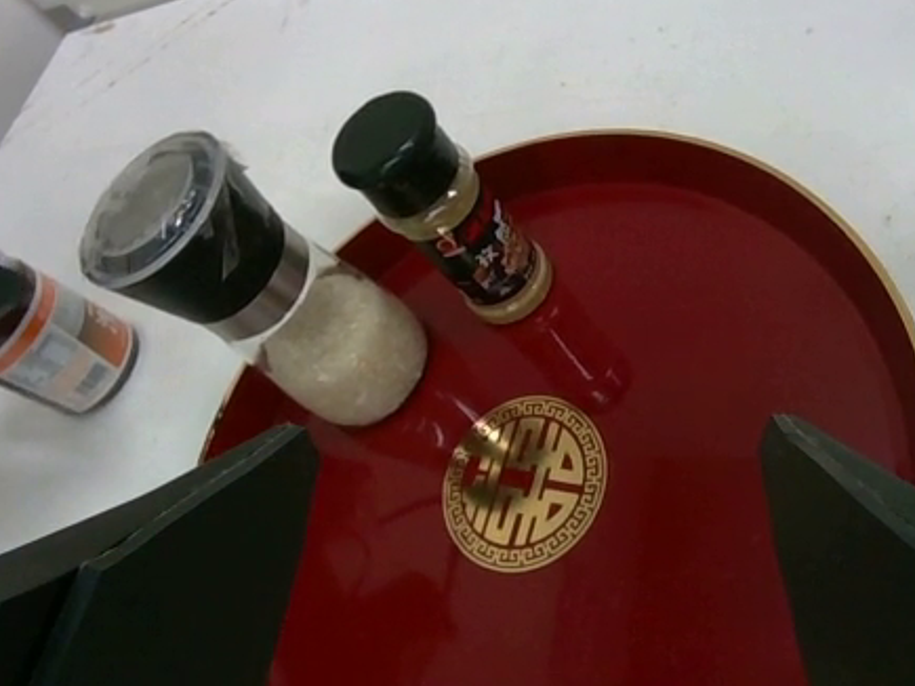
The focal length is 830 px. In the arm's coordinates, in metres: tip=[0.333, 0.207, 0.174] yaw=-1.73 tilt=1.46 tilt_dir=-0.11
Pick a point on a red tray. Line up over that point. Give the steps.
Red tray: at (539, 638)
Going straight down, the gripper lands at: (744, 624)
Offset right in the picture ≈ -0.072 m
Offset up in the picture ≈ 0.003 m
Picture right, in the arm's axes = (cos(yaw), sin(yaw)) = (cos(-1.73), sin(-1.73)) = (-0.159, -0.987)
Picture up, in the arm's axes = (-sin(yaw), cos(yaw)) = (0.987, -0.159)
Move = offset right · picture right + offset up · picture up = -0.072 · (-0.159, -0.987) + 0.003 · (0.987, -0.159) = (0.014, 0.071) m
New position = tip + move = (0.333, 0.207) + (0.014, 0.071) = (0.347, 0.278) m
Distance to move = √(0.014² + 0.071²) = 0.072 m
Lined up already (within 0.02 m)? 0.072 ≥ 0.02, so no
